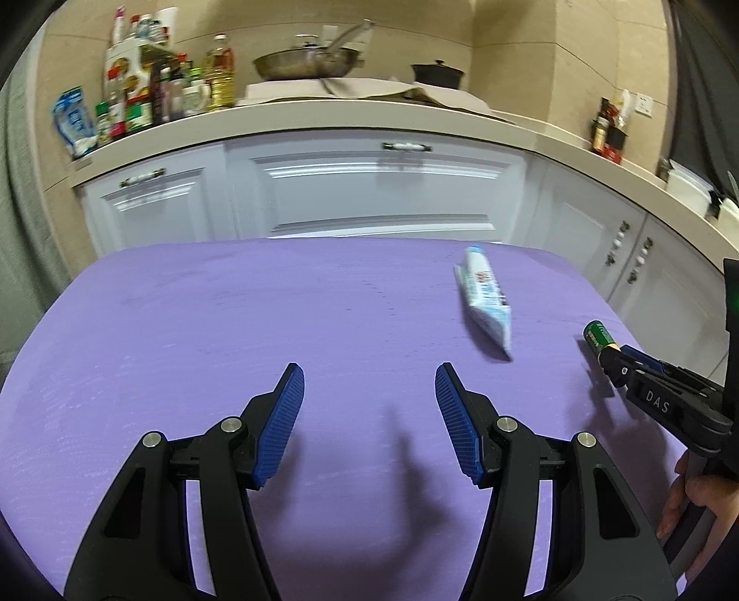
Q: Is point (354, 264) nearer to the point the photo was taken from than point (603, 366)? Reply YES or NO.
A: NO
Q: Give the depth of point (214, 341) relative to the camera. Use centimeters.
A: 21.1
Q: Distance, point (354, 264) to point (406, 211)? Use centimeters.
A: 43.6
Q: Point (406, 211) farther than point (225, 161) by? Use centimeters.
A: 20.8
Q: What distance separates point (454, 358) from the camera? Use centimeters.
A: 21.5
